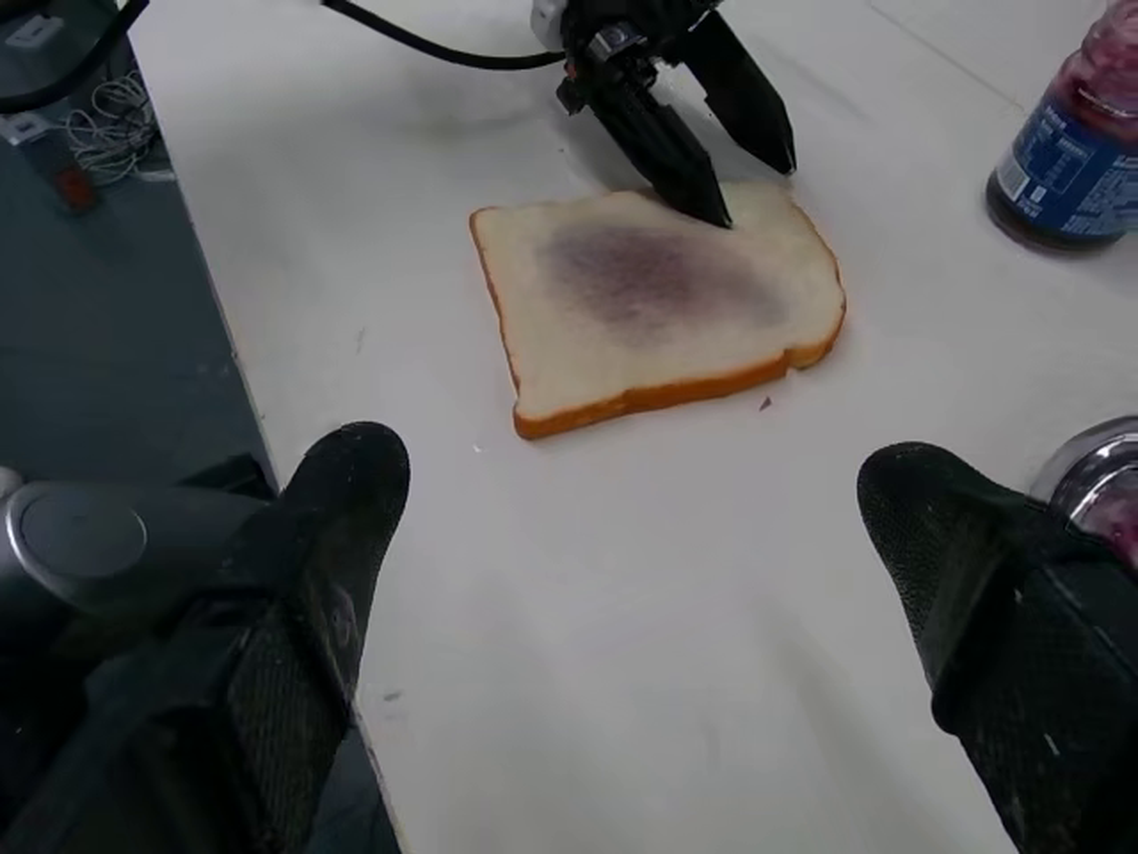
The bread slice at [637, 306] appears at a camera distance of 26.0 cm.
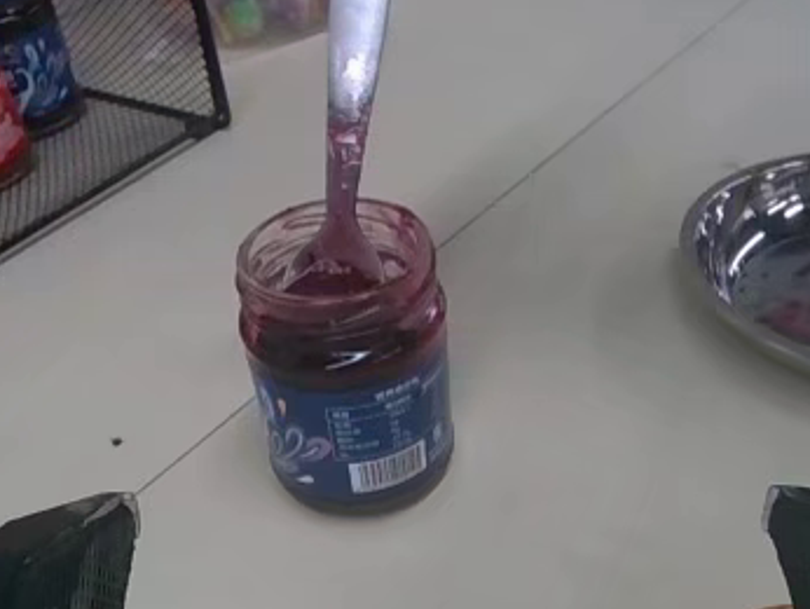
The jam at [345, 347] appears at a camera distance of 23.3 cm.
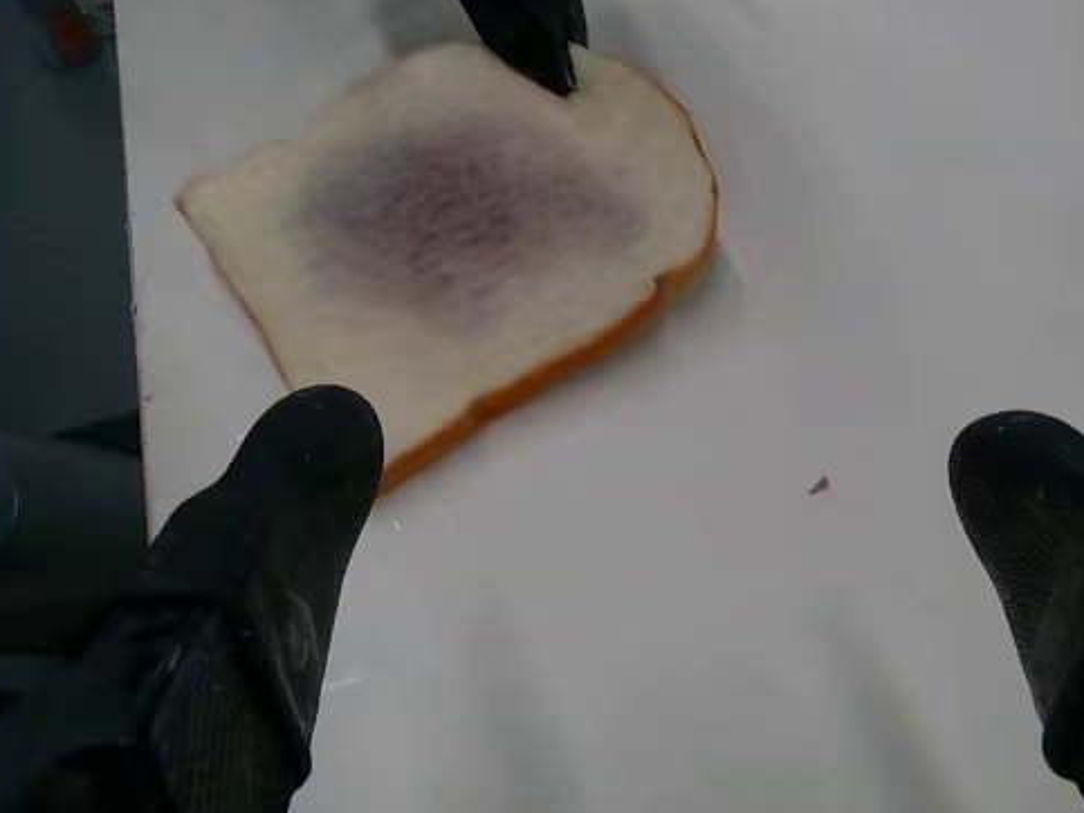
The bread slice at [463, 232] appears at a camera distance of 25.6 cm.
